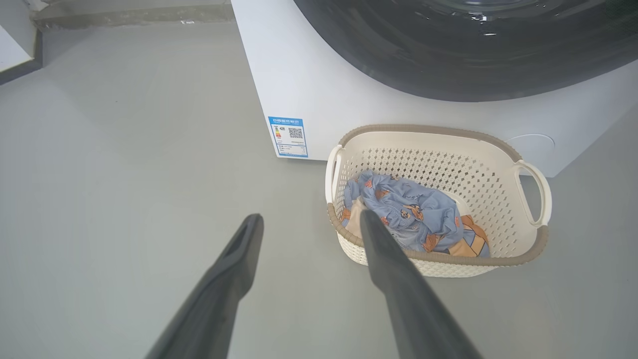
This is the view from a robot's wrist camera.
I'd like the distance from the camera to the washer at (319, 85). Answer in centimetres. ~37.8 cm.
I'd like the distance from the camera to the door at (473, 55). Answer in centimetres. ~27.6 cm.
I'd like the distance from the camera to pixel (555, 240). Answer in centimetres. ~41.5 cm.
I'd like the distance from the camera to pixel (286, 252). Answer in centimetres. ~43.6 cm.
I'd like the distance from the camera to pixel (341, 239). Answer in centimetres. ~34.0 cm.
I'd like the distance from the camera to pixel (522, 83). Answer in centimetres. ~28.5 cm.
